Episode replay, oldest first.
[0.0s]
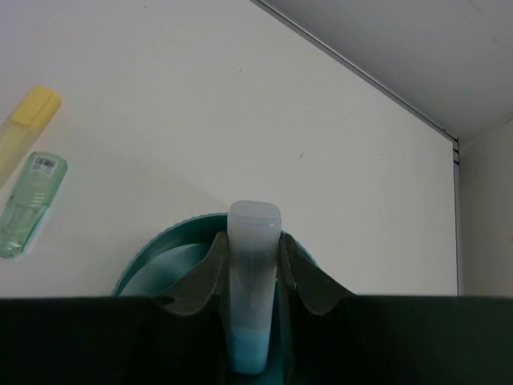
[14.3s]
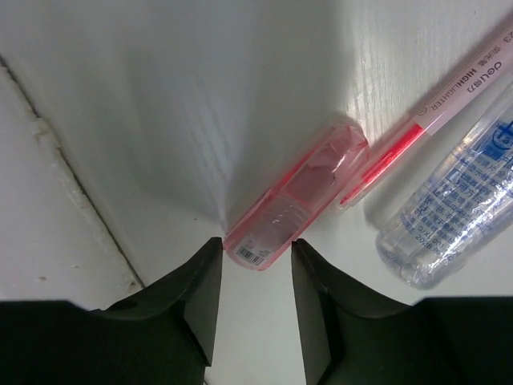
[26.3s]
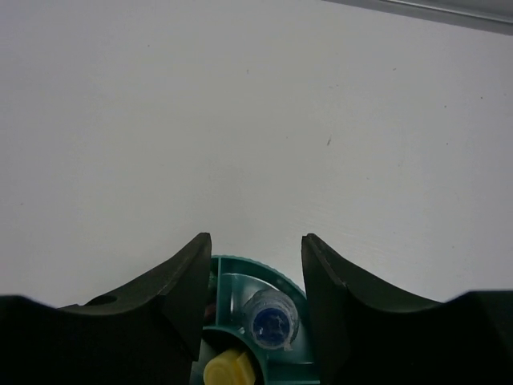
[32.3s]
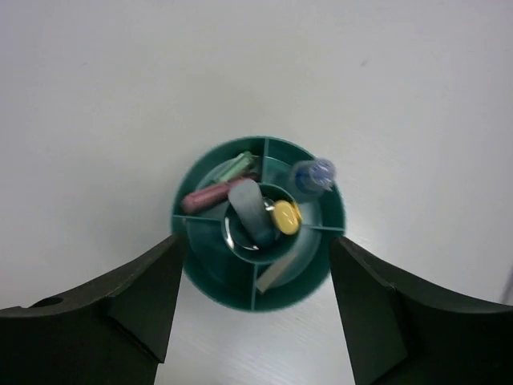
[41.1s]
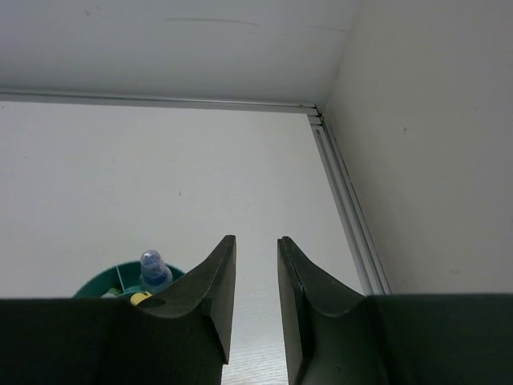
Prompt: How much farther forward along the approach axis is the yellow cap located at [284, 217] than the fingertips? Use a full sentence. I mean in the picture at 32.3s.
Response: Ignoring sideways offset, the yellow cap located at [284, 217] is ahead of the fingertips along the approach axis by 2 inches.

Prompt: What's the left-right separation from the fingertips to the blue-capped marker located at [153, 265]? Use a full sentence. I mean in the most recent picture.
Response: The TCP must translate sideways to align with the blue-capped marker located at [153, 265], by 4 inches left.

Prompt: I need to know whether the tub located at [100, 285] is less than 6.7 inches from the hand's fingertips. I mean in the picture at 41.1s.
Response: No.

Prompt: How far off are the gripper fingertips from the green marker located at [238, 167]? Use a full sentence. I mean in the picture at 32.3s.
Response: The green marker located at [238, 167] lies roughly 7 inches from the fingertips.

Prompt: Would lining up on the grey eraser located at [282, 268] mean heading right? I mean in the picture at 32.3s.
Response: Yes.

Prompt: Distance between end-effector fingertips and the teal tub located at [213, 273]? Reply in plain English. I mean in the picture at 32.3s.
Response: Straight-line range from the fingertips to the teal tub located at [213, 273]: 7 inches.

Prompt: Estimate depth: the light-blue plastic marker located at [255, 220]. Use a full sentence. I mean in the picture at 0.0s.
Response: The light-blue plastic marker located at [255, 220] appears at a camera distance of 5 inches.

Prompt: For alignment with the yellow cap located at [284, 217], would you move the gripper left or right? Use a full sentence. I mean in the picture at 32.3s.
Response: With the gripper as reference, the yellow cap located at [284, 217] sits to the right.

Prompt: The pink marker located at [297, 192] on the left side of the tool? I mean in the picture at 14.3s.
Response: No.

